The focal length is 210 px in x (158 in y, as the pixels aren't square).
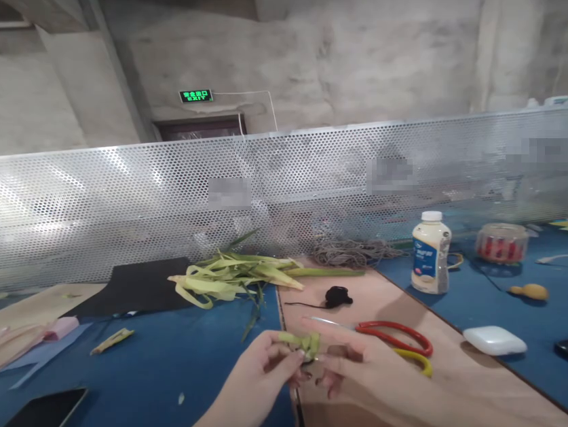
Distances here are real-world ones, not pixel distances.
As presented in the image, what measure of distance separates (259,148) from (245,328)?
0.556 metres

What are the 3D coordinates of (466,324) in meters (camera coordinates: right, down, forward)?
(0.292, 0.236, 0.337)

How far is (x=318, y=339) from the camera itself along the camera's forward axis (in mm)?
251

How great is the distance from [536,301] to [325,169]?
0.559 meters

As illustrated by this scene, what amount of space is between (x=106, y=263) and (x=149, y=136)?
7.279ft

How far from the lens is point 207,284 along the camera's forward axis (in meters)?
0.479

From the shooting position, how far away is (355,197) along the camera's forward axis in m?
0.665

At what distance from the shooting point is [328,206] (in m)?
0.663

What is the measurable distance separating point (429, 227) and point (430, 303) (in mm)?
195

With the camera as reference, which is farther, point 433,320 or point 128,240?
point 128,240

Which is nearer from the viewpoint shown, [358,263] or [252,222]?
[358,263]

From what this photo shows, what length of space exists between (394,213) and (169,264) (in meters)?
0.750

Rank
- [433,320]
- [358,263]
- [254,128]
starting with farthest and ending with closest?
[254,128] > [358,263] > [433,320]

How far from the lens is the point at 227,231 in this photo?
64.6 centimetres

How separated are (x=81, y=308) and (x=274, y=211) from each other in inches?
22.72

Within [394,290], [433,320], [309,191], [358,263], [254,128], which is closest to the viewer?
[433,320]

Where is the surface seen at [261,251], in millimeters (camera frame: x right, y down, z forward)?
(-72, 160, 676)

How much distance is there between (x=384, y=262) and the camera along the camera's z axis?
22.96 inches

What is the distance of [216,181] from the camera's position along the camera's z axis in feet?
1.982

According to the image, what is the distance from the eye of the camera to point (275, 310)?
0.420 meters

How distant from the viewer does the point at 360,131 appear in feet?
2.017

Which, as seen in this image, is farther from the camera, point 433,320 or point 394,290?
point 394,290

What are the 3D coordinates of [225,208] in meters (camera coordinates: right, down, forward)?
(-0.173, -0.017, 0.630)
